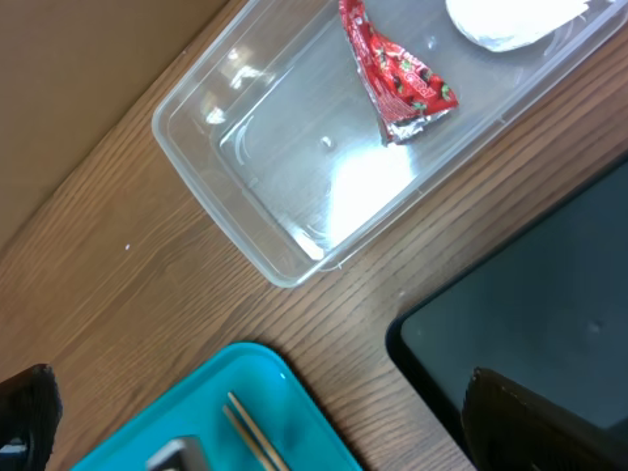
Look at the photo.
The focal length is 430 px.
On which side of the wooden chopstick at (226, 410) do the gripper's jaws appear in the photo, left or right? right
to avoid bumping into the red wrapper at (412, 97), should the gripper go left or right? left
After the gripper moves 100mm in its pointing direction, are the fingertips short of the point level with the wooden chopstick at (226, 410)? yes
Suppose the gripper extends 600mm forward. Do the fingertips end up short of the point level with the red wrapper at (412, 97)? no
To get the red wrapper at (412, 97) onto the wooden chopstick at (226, 410), is the required image direction down or up? down
